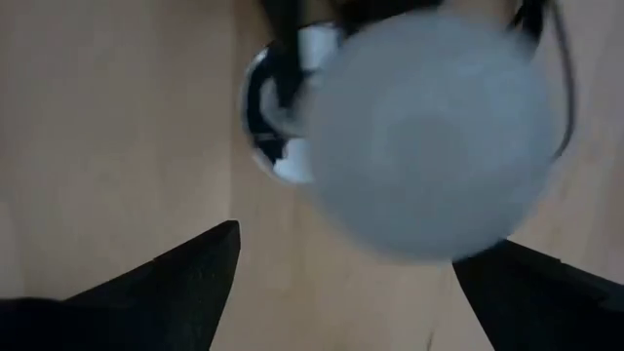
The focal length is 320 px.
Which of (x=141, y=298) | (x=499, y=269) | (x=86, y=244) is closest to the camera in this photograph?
(x=141, y=298)

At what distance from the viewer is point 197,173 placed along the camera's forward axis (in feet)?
0.686

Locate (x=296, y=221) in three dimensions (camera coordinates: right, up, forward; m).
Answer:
(-0.011, -0.032, 0.231)

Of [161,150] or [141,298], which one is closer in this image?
[141,298]

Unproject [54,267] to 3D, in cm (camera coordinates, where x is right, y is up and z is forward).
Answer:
(-17.3, -6.0, 21.1)

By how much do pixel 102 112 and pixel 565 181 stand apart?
346 millimetres

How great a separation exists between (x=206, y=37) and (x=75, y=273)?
0.180 m

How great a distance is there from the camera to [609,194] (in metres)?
0.275

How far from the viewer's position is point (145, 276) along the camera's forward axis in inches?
2.64

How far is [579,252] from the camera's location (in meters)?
0.287

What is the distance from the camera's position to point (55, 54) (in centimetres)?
17.6

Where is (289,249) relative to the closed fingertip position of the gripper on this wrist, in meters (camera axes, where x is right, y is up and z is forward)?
(-0.028, -0.034, 0.127)

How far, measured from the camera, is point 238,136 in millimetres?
207

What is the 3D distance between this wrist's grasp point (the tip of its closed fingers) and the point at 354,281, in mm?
159

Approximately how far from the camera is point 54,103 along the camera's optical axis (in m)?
0.183

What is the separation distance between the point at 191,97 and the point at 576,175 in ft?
1.005

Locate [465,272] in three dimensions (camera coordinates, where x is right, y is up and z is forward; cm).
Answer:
(4.6, -2.9, 9.6)

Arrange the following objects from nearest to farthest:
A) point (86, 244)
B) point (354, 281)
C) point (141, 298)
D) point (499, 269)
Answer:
1. point (141, 298)
2. point (499, 269)
3. point (86, 244)
4. point (354, 281)

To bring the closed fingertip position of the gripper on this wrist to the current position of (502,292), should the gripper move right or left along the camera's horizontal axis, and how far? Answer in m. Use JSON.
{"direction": "right", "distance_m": 0.037}

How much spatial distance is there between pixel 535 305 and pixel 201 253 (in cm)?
7.8

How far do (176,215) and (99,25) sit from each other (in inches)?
4.73

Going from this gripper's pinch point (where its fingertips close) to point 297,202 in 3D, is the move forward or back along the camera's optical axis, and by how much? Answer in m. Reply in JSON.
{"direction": "forward", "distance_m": 0.118}

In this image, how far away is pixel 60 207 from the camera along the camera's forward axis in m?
0.201

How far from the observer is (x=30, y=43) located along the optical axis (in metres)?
0.172

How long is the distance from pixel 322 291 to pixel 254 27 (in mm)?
194

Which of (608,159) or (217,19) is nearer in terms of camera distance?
(217,19)
